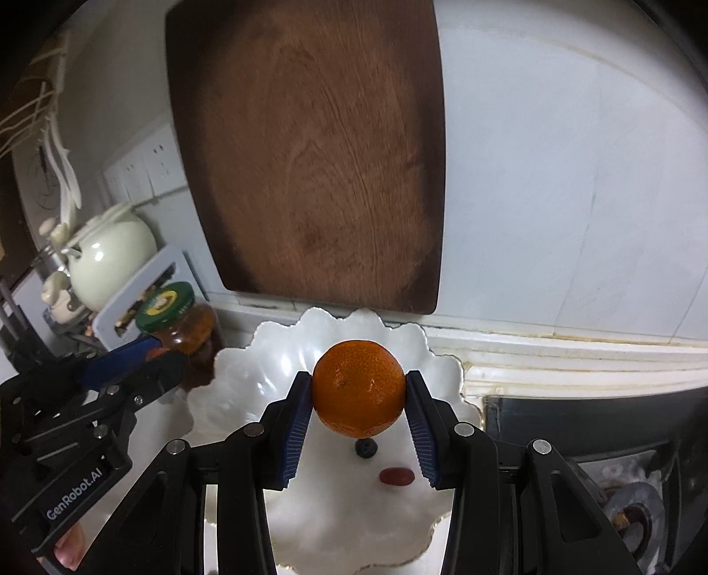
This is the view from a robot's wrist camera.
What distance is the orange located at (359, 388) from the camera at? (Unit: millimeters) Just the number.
105
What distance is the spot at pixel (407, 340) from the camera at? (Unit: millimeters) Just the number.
291
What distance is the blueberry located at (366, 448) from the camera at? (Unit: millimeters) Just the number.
235
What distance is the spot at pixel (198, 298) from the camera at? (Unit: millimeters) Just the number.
285
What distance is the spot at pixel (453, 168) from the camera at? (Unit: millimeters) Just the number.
198
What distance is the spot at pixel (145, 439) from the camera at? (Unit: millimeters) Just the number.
262
